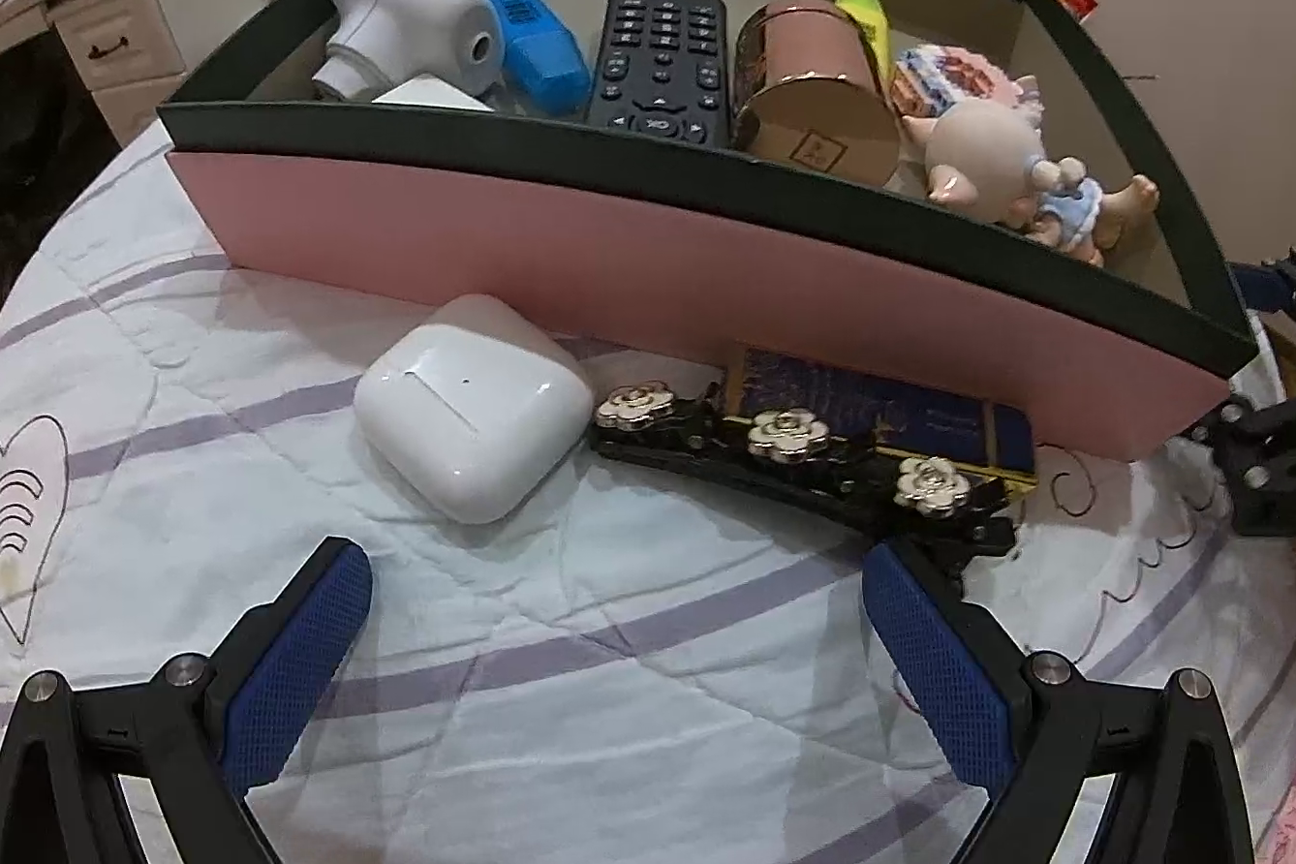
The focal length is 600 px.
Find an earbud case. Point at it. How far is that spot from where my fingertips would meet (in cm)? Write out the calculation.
Where the fingertips would meet: pixel (610, 526), depth ≈ 13.1 cm
Earbud case: pixel (471, 428), depth ≈ 11.0 cm
Forward = object depth - fingertip depth = 11.0 - 13.1 = -2.1 cm
Right of the fingertips ≈ -2.6 cm
Down from the fingertips ≈ -2.4 cm
Straight-line distance = sqrt(forward^2 + right^2 + down^2) = sqrt((-2.1)^2 + (-2.6)^2 + (-2.4)^2) = 4.1 cm
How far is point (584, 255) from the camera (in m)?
0.116
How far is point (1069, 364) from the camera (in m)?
0.103
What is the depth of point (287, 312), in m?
0.141
